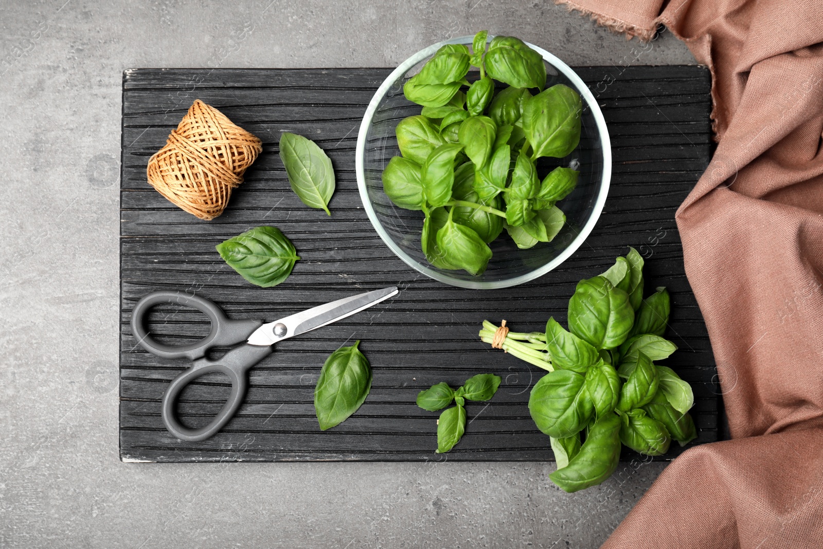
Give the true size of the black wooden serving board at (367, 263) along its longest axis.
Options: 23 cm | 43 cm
43 cm
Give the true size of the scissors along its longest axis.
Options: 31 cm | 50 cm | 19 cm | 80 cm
19 cm
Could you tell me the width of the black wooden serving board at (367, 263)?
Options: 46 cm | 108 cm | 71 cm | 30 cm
30 cm
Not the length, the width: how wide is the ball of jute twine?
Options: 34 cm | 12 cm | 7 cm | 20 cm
7 cm
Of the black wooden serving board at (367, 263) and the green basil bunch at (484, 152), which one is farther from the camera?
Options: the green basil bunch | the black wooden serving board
the black wooden serving board
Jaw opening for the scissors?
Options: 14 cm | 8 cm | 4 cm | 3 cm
8 cm
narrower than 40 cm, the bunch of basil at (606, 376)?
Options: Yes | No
Yes
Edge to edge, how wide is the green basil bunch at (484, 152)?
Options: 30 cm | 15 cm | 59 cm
15 cm
